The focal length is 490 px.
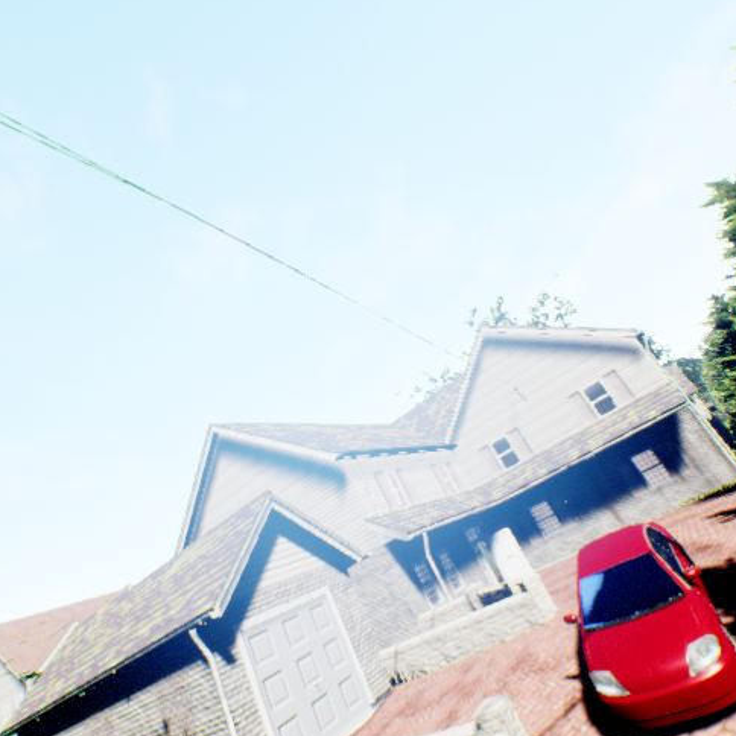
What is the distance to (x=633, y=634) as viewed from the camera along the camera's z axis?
23.8 ft

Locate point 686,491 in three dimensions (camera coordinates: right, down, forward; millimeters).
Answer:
(12914, 5114, 20609)

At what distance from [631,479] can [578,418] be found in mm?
3291

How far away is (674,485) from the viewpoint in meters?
20.8

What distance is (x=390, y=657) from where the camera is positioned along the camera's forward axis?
1318 cm

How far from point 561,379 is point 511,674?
16.1 meters

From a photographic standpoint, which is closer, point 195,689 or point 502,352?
point 195,689

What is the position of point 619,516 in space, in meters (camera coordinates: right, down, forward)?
(10.86, 6.50, 21.74)

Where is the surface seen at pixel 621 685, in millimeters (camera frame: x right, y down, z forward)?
(3445, 4361, 6798)

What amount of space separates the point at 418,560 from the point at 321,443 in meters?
5.61

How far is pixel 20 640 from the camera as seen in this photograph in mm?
31441

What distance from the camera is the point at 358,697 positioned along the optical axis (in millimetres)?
12059

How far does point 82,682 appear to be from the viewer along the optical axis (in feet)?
39.5

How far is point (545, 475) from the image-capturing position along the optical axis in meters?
22.4

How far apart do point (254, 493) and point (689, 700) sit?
53.1 ft

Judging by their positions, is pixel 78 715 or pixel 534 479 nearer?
pixel 78 715

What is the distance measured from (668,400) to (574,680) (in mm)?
15035

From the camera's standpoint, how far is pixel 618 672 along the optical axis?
271 inches

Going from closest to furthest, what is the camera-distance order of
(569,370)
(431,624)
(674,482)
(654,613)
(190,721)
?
(654,613)
(190,721)
(431,624)
(674,482)
(569,370)

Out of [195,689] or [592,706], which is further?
[195,689]

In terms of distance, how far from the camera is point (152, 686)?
10861 millimetres

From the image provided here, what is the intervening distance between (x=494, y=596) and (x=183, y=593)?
8.43 metres

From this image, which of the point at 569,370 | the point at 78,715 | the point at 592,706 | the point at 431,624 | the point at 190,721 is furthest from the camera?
the point at 569,370
